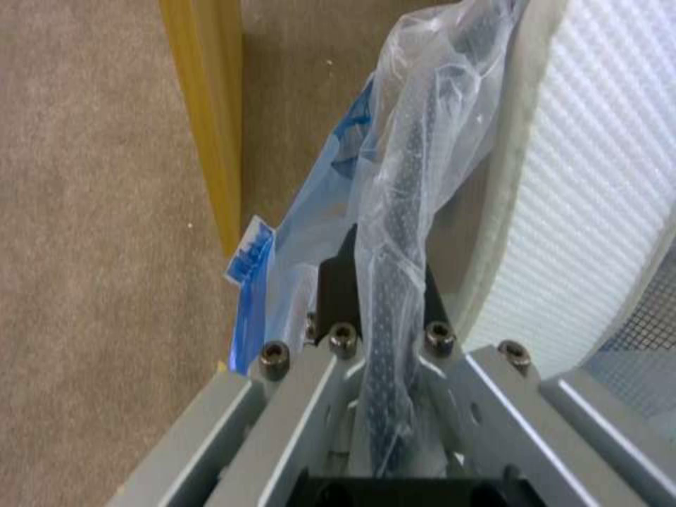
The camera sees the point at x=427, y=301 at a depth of 11.0 centimetres.
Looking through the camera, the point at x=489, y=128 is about 13.2 centimetres away.
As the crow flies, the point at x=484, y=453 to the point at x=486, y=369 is 1.5 centimetres.
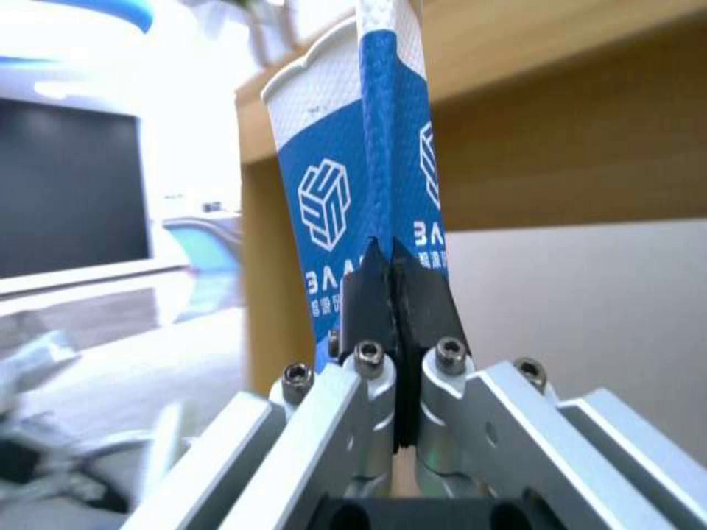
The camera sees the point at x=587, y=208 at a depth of 53.1 centimetres.
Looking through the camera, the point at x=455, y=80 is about 31.8 centimetres away.
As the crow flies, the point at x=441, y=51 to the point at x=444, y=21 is 2.0 centimetres.
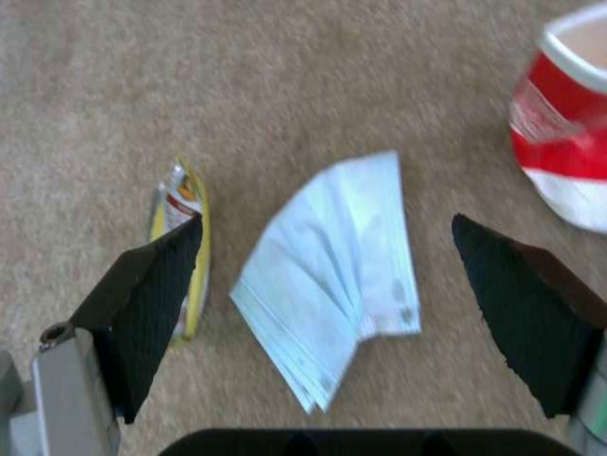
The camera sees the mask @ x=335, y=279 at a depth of 20.0 centimetres.
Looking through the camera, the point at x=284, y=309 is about 20.8 centimetres away.
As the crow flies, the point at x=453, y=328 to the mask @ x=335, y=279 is 7.5 centimetres.
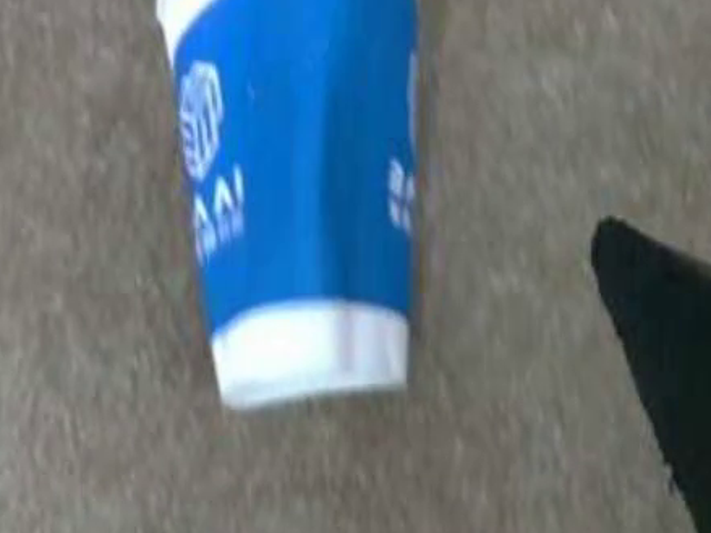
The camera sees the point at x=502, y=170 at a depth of 28.2 centimetres.
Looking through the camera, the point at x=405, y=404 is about 26.9 centimetres away.
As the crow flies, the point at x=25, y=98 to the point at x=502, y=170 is 18.8 centimetres.
